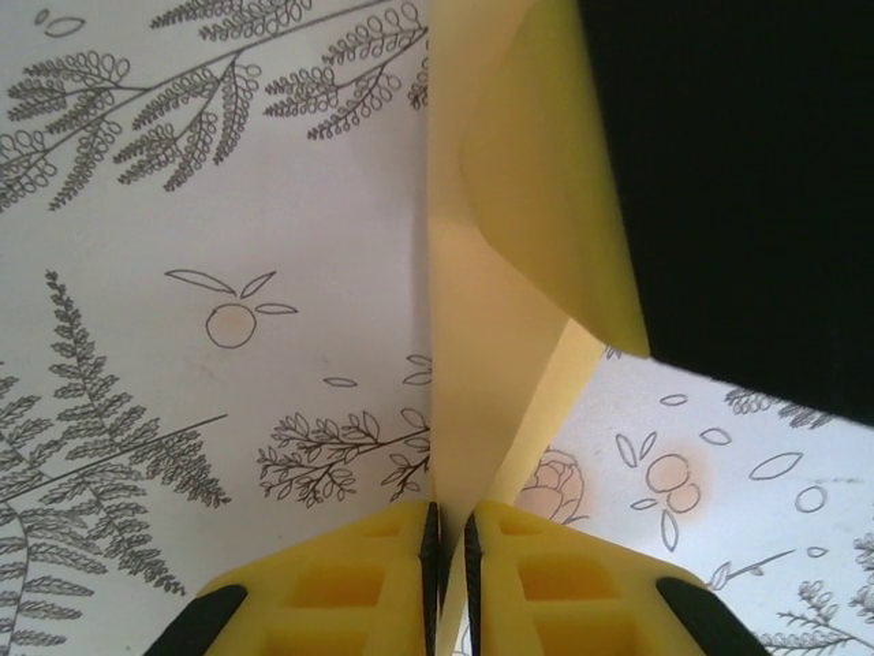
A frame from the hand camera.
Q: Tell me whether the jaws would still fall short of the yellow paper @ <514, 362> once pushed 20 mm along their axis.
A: No
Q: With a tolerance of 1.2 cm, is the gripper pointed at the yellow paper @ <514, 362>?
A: No
